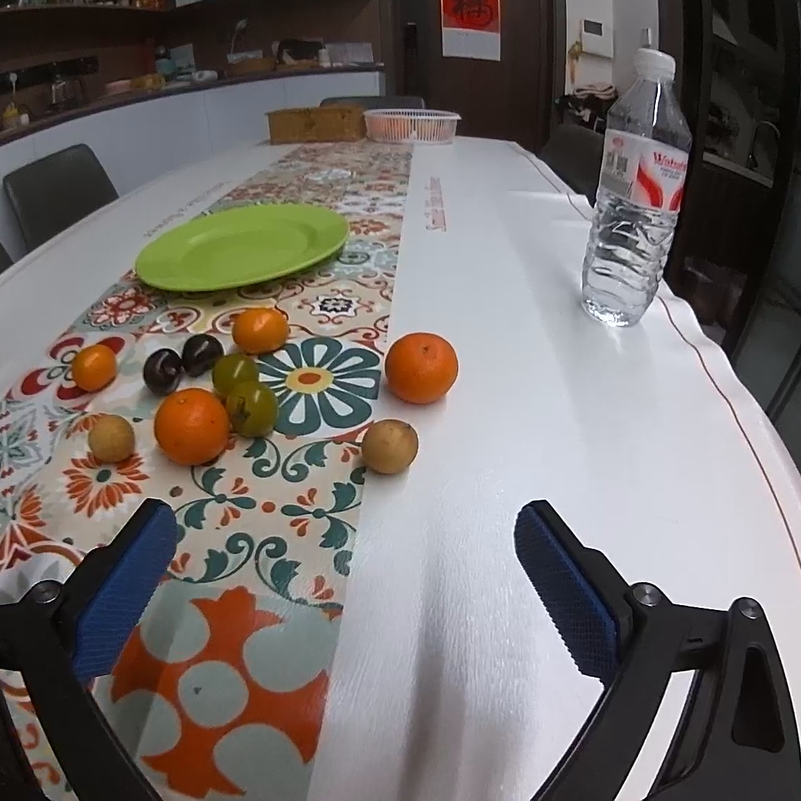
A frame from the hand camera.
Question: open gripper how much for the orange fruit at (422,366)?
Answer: approximately 4.0 centimetres

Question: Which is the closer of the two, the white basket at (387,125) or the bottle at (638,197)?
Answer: the bottle

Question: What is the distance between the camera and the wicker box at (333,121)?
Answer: approximately 98.4 centimetres

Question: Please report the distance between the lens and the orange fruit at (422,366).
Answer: approximately 22.3 centimetres

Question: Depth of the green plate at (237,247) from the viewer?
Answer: approximately 42.7 centimetres

